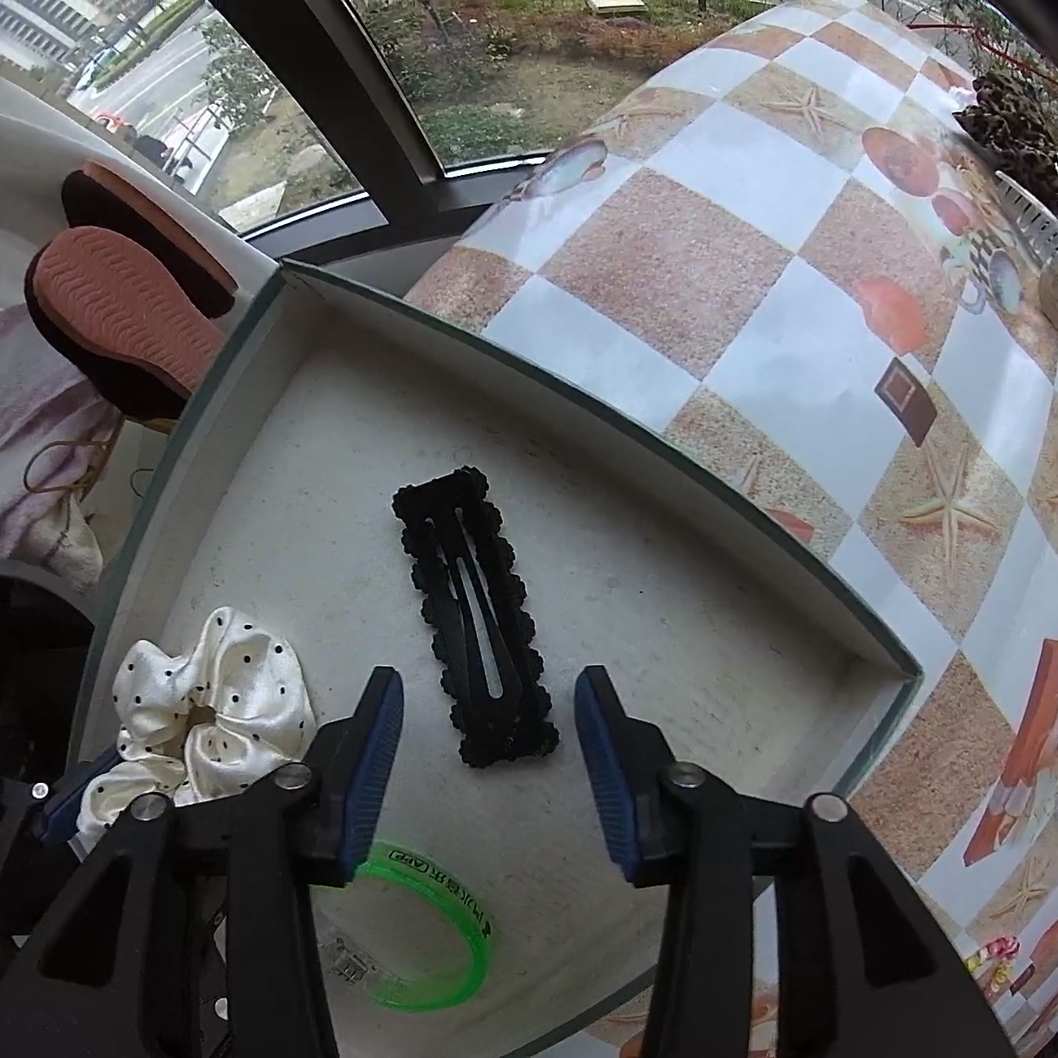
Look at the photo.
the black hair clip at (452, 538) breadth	2.4 cm
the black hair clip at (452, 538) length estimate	7.9 cm
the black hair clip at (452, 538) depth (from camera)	13.5 cm
